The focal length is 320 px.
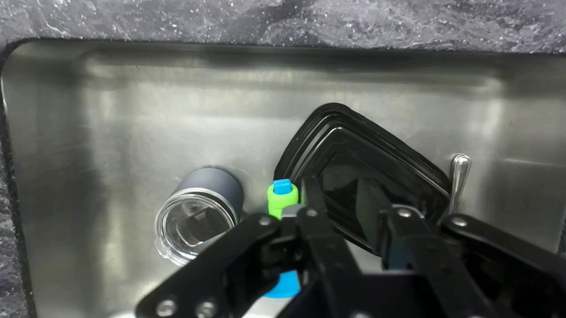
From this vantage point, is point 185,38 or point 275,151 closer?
point 185,38

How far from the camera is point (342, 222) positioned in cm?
41.2

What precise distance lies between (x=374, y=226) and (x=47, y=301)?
1.285ft

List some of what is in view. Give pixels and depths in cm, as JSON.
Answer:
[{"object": "utensil handle", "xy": [460, 176], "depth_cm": 42.5}, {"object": "black container", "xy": [376, 154], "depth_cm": 38.8}, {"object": "metal sink", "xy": [146, 95], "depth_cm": 42.0}]

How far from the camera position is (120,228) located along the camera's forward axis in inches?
17.99

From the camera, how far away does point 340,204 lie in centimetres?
40.9

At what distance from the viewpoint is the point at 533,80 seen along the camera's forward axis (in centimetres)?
34.7

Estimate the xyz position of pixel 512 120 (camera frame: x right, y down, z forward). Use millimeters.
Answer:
(270, -47, 382)

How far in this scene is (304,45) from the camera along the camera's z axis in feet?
0.827

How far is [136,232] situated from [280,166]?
22.9cm

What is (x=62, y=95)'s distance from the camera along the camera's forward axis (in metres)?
0.360

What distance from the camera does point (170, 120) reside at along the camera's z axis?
43.0 cm

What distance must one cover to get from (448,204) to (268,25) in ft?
1.021

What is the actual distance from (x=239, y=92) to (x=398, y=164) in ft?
0.720

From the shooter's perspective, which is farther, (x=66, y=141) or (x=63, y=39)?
(x=66, y=141)

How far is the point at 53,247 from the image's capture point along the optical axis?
0.366m

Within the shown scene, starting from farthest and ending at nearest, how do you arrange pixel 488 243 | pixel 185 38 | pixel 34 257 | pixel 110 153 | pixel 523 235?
pixel 110 153
pixel 523 235
pixel 34 257
pixel 185 38
pixel 488 243

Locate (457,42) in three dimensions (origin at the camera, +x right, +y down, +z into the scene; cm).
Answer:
(13.4, -9.1, 25.0)
